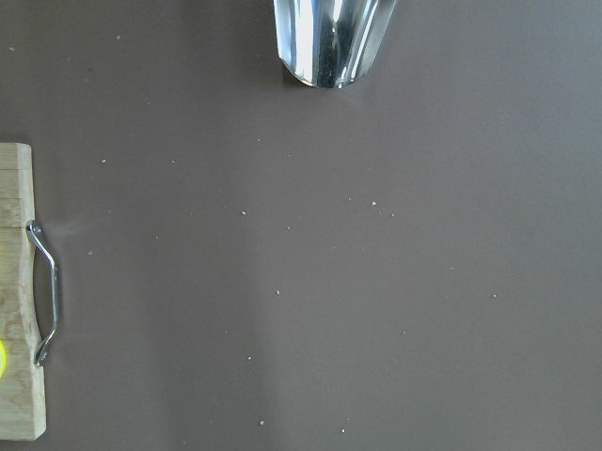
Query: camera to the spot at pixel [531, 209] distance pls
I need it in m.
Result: 0.346 meters
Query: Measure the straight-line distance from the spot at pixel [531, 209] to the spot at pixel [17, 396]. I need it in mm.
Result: 440 millimeters
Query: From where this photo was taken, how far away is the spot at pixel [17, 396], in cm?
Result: 35.0 centimeters
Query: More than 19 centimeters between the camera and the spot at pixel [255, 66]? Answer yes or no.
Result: yes
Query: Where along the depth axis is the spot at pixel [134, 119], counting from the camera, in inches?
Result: 13.6 inches
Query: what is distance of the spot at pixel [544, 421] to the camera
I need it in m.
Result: 0.361 meters
